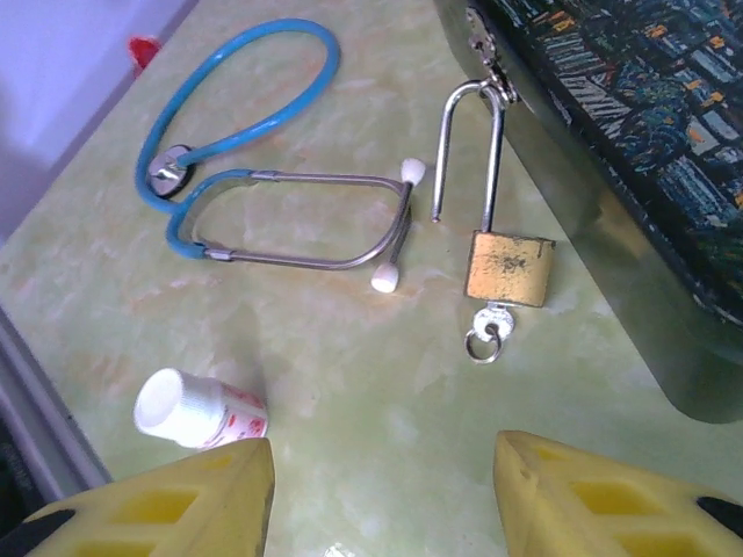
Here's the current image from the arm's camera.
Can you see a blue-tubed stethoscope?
Yes
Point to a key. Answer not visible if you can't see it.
(488,330)
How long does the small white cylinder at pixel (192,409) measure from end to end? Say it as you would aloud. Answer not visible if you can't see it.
Six centimetres
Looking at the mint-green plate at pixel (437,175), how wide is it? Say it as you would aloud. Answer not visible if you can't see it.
not visible
